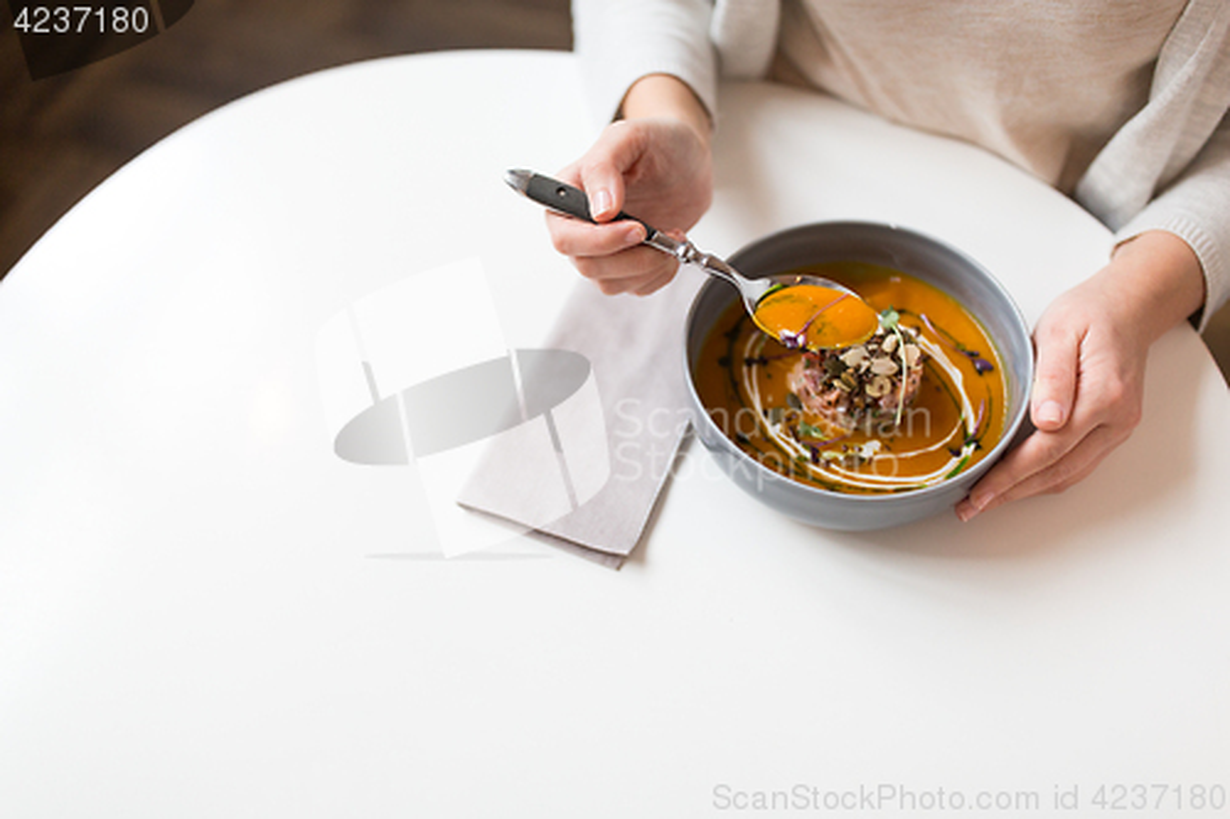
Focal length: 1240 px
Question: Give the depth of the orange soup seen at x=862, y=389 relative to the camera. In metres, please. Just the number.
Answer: 0.57

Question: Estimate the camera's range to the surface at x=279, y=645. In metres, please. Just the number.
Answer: 0.56

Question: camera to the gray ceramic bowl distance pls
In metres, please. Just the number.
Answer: 0.62

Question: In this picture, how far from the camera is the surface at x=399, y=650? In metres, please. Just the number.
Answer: 0.56

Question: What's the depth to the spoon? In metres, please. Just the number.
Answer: 0.59

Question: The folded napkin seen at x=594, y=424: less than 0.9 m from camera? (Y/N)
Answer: Y

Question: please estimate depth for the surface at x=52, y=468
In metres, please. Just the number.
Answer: 0.60

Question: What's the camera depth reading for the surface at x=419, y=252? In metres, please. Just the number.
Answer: 0.66

